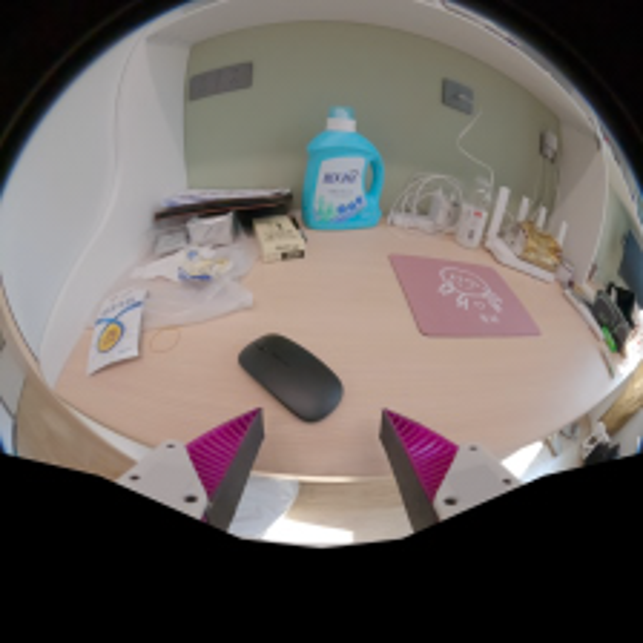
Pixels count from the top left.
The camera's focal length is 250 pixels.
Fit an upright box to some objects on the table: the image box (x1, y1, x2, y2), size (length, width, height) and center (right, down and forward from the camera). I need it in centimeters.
- black computer mouse: [238, 333, 344, 422]; [10.2, 5.2, 2.2]; [-2.9, 5.2, 23.4] cm

